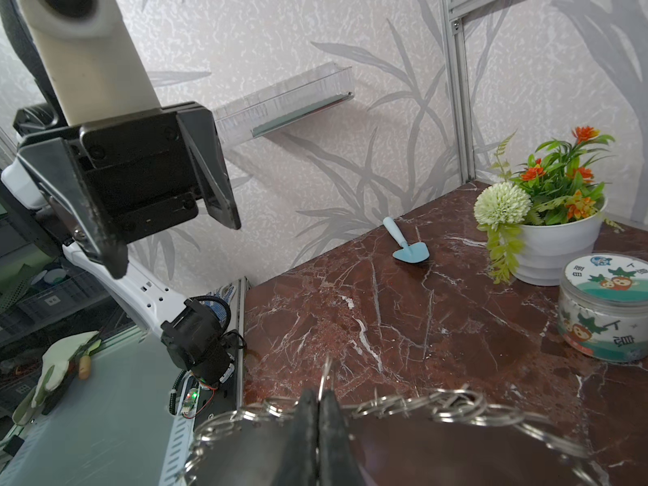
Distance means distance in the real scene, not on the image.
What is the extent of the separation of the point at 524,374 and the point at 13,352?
3114 millimetres

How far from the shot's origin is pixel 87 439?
49.6 centimetres

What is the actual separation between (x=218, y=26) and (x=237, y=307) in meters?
0.59

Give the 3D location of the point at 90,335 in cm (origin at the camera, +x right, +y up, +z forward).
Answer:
(-68.2, -25.3, 76.7)

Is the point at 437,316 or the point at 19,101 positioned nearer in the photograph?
the point at 437,316

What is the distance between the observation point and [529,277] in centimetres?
44.0

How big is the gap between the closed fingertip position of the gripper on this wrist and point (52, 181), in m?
0.15

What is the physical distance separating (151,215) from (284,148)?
1.856 feet

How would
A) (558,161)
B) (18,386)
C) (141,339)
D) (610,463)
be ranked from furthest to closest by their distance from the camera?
1. (18,386)
2. (141,339)
3. (558,161)
4. (610,463)

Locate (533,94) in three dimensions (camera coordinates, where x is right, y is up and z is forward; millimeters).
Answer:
(433, 288, 586)

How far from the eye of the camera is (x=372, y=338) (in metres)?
0.47

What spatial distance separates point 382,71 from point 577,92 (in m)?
0.39

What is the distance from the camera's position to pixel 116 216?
0.17 m

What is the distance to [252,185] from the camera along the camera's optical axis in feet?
2.36

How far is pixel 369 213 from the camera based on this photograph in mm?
833

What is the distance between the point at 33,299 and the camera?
1694 millimetres

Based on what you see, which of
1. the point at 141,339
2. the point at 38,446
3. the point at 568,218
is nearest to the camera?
the point at 568,218

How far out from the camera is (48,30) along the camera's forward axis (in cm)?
12.0

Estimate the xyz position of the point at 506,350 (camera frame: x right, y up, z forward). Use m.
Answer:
(0.246, -0.137, 0.380)

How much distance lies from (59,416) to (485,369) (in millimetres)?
844

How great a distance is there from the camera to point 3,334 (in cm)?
172.0

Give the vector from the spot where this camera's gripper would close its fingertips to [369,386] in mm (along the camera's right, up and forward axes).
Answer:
(71, -146, 309)

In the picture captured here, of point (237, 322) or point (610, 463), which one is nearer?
point (610, 463)

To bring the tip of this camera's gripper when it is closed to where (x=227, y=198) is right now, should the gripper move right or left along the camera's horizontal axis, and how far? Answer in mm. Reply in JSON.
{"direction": "left", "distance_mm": 45}

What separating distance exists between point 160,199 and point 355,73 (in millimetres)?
646

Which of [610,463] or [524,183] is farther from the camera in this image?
[524,183]

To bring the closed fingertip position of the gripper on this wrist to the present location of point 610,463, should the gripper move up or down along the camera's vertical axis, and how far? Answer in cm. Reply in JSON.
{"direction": "down", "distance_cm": 14.1}
